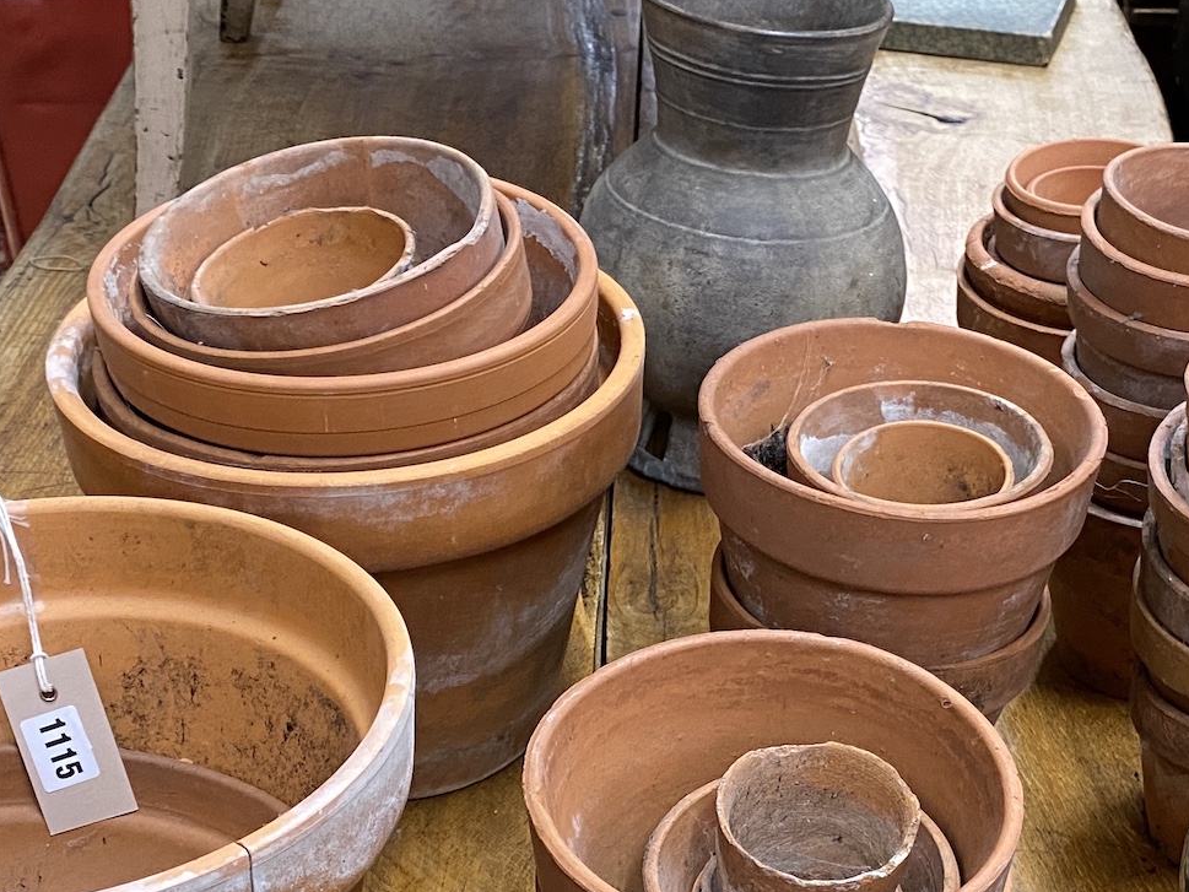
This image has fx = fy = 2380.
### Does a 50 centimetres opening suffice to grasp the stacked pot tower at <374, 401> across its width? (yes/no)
yes

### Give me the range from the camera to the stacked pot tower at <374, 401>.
roughly 114.5 centimetres

